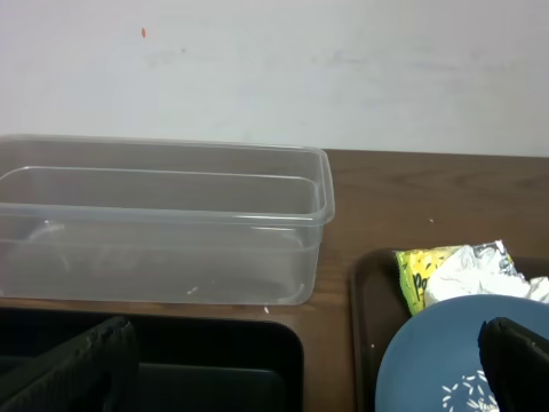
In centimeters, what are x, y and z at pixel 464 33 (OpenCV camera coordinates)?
(27.9, -25.3, 51.8)

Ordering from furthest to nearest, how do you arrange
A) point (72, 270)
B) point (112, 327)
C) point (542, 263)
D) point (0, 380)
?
point (542, 263) → point (72, 270) → point (112, 327) → point (0, 380)

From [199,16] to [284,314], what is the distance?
0.43 metres

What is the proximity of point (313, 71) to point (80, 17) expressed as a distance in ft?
1.09

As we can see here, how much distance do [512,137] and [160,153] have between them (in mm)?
562

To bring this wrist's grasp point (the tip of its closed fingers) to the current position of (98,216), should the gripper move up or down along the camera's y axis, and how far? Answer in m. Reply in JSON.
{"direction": "up", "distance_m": 0.026}

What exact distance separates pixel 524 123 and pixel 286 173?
46.3 cm

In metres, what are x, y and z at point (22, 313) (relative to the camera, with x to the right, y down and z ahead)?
(-0.168, 0.072, 0.262)

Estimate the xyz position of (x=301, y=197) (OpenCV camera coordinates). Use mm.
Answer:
(29, -9, 386)

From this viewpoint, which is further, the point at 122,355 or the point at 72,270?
the point at 72,270

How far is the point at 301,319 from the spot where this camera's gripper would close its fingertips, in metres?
0.22

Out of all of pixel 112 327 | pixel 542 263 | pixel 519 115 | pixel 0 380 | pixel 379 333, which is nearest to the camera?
pixel 0 380

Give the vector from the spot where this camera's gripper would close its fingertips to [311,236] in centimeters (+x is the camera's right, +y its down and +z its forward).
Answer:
(2.0, -1.1, 18.2)

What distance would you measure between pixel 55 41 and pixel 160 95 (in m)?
0.15

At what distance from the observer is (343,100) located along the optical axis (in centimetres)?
57.6

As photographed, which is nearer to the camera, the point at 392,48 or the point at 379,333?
the point at 379,333

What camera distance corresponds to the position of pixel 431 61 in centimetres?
53.9

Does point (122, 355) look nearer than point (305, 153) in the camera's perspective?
Yes

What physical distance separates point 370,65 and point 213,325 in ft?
1.49

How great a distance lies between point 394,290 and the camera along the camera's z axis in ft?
1.10

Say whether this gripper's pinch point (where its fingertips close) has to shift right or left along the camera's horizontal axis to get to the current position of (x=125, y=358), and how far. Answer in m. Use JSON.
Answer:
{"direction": "left", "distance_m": 0.045}

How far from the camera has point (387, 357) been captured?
8.71 inches

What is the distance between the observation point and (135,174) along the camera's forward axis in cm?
39.2

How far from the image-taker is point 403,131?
0.60 m

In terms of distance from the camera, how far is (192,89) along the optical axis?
0.58 m

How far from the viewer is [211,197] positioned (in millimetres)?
398

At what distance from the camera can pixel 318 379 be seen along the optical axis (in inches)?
10.34
